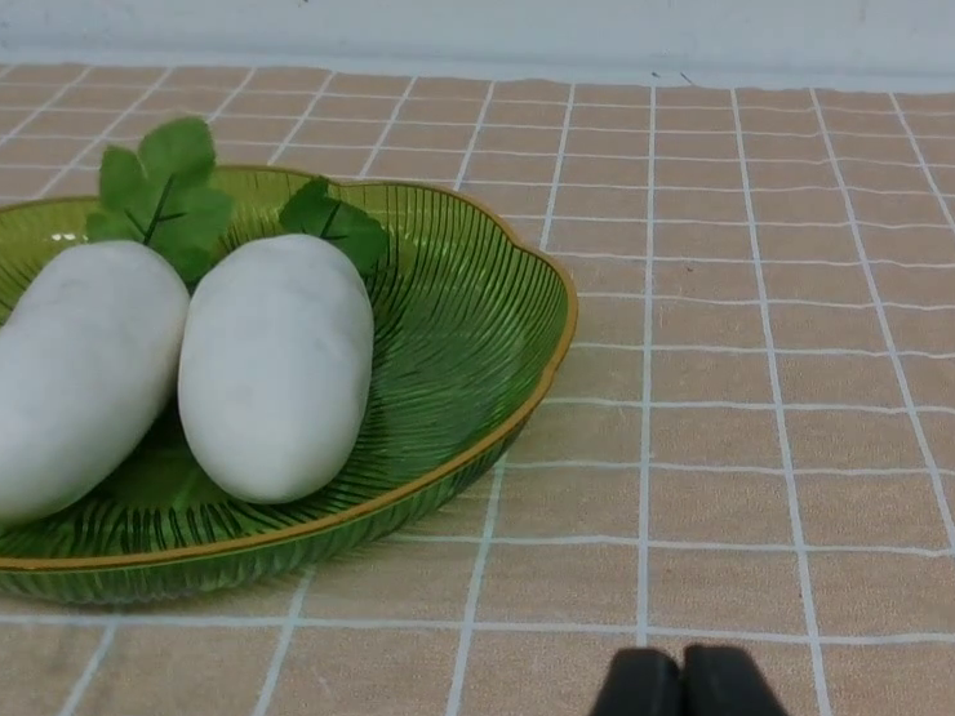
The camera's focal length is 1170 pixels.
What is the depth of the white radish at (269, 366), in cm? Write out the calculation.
Real size ≈ 5.7 cm
Endpoints: (181, 353), (370, 382)
Apparent size = sqrt((370 - 181)^2 + (382 - 353)^2) = 191 px
Distance = focal length * real size / apparent size = 1170 * 5.7 / 191 = 34.9 cm
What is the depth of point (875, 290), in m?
0.504
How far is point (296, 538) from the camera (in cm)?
30.8
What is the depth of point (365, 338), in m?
0.395
